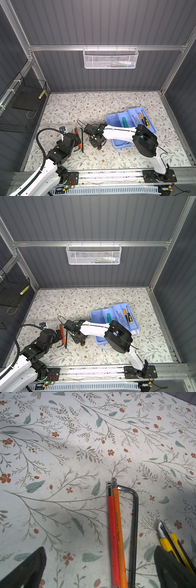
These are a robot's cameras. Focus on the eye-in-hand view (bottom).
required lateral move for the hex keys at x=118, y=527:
Right
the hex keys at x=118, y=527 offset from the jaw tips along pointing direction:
77 mm
